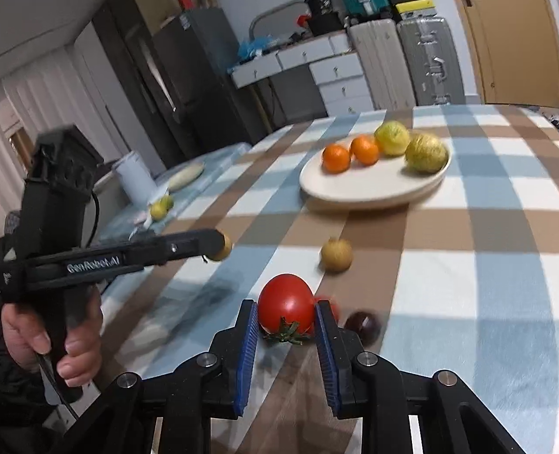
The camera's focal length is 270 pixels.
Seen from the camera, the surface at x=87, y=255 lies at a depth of 0.130 metres.
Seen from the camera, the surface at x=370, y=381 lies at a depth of 0.063 metres.
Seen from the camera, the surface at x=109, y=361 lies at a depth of 0.237 metres.
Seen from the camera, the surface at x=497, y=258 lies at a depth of 0.166 metres.
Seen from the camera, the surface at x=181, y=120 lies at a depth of 2.512 metres.
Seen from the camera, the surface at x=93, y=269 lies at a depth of 0.133 metres.
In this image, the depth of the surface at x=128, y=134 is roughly 2.936 metres.
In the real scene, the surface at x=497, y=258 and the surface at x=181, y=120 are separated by 2.877 metres, point to point.
